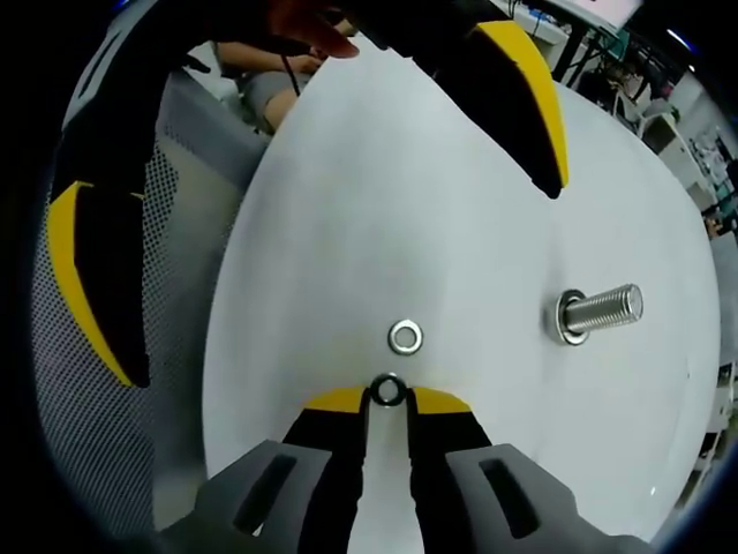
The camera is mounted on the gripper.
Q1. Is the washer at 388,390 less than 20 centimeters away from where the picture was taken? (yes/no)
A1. Yes

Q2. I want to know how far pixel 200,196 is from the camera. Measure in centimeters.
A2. 14.3 centimeters

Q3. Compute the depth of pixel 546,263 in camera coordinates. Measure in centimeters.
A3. 13.8 centimeters

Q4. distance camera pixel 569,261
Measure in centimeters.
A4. 13.9 centimeters

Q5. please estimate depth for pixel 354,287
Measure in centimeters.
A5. 13.5 centimeters

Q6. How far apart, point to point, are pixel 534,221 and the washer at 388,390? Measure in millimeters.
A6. 150 millimeters

